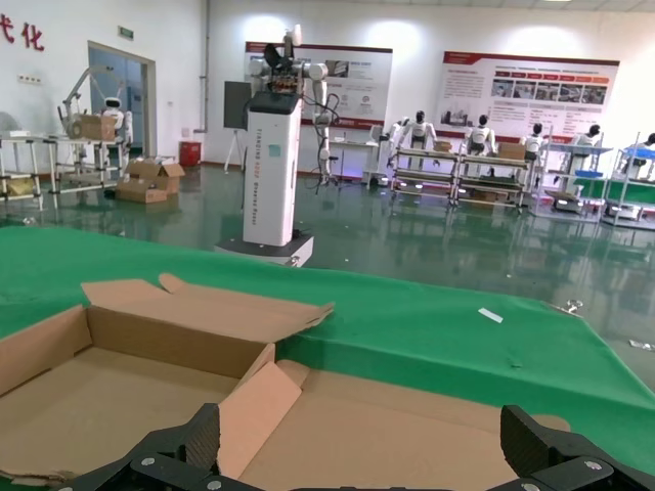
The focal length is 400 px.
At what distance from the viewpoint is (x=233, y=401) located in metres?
0.332

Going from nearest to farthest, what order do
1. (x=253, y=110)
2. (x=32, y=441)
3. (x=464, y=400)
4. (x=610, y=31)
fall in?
1. (x=32, y=441)
2. (x=464, y=400)
3. (x=253, y=110)
4. (x=610, y=31)

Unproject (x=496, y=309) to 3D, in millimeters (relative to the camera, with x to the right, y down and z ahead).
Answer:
(290, 107, 692)

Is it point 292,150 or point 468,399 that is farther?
point 292,150

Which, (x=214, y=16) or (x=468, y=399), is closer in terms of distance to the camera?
(x=468, y=399)

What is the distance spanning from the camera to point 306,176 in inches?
253.37

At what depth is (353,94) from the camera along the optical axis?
248.73 inches

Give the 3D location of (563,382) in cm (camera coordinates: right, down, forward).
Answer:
(28.5, 16.4, 48.5)

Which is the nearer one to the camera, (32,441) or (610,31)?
(32,441)

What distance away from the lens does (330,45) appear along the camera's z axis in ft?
20.312

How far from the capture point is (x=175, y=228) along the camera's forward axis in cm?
381.4

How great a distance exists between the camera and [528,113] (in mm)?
5982

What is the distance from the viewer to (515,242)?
4176 mm

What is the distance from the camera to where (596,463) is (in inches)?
4.20

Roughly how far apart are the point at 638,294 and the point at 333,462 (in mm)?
3600

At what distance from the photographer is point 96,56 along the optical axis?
535.7cm

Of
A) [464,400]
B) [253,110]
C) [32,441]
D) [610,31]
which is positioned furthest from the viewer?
[610,31]

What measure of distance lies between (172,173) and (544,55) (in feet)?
17.949

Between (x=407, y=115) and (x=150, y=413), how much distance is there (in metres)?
6.489

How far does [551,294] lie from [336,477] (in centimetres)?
304.3

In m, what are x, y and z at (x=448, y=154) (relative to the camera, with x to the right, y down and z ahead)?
(1.722, -1.347, 5.792)

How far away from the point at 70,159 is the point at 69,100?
70.3 cm

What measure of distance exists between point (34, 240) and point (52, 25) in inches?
210.15
